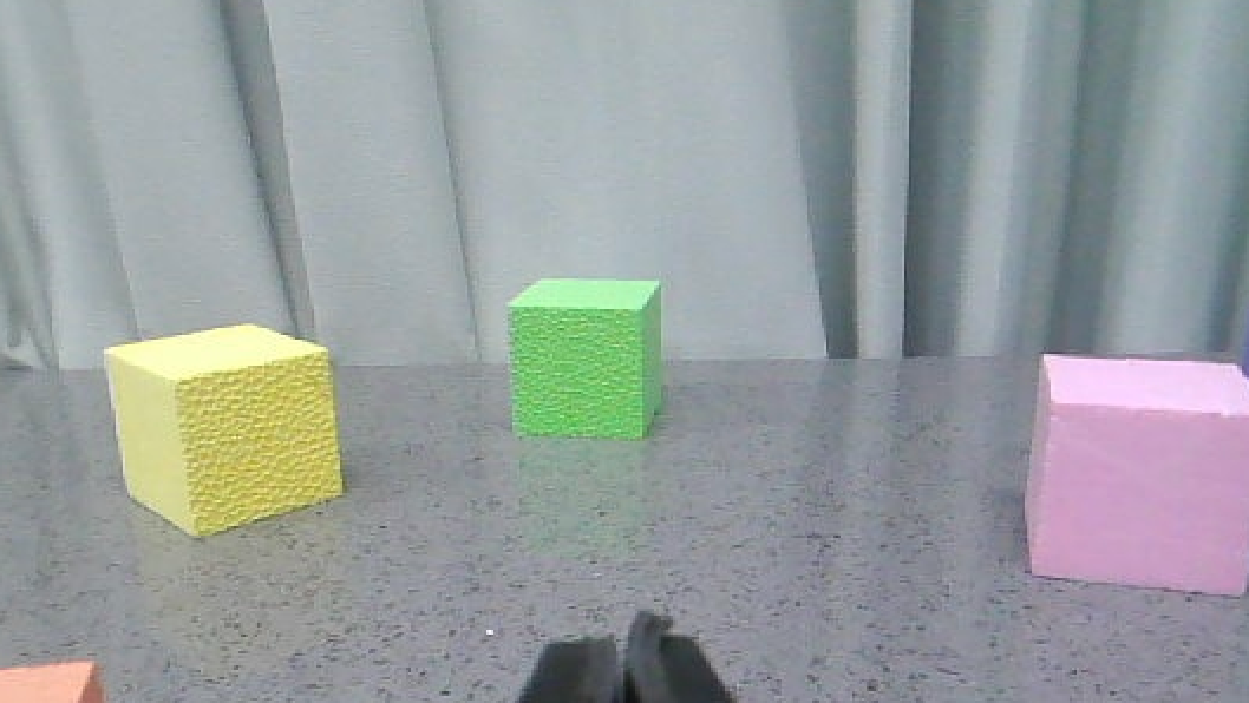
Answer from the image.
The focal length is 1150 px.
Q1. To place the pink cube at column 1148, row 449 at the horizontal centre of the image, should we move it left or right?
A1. left

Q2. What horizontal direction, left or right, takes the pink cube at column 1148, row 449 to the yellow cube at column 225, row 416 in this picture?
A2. left

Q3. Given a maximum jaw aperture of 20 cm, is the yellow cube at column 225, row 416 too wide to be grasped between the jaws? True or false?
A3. false

